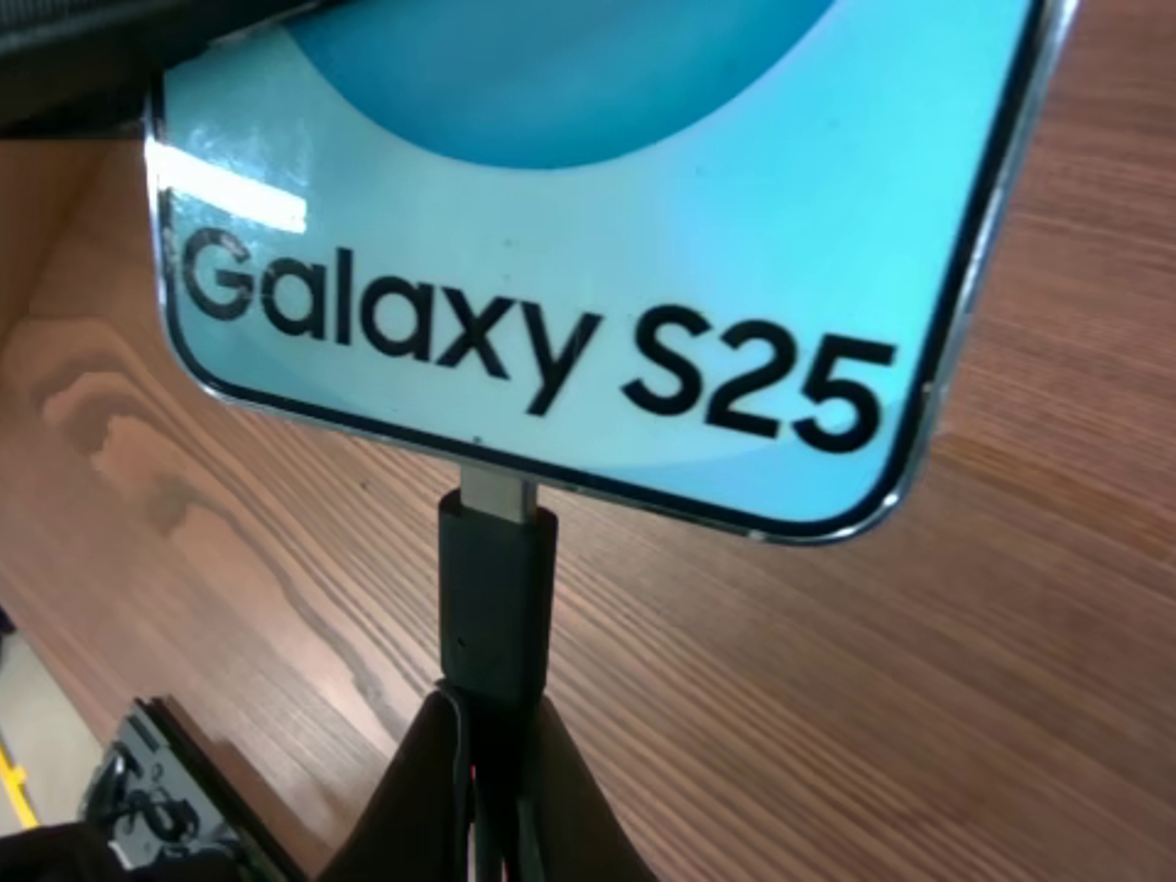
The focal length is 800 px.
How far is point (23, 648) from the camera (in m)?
1.996
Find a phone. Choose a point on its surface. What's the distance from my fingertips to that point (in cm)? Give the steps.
Where the fingertips would meet: at (490, 730), depth ≈ 9.5 cm
Phone: at (579, 233), depth ≈ 6.2 cm
Ahead = object depth - fingertip depth = 6.2 - 9.5 = -3.3 cm
Right of the fingertips ≈ 0.7 cm
Down from the fingertips ≈ -5.1 cm
Total distance = sqrt(ahead^2 + right^2 + down^2) = sqrt((-3.3)^2 + 0.7^2 + (-5.1)^2) = 6.1 cm
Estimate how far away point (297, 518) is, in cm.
50.2
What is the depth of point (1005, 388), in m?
0.326
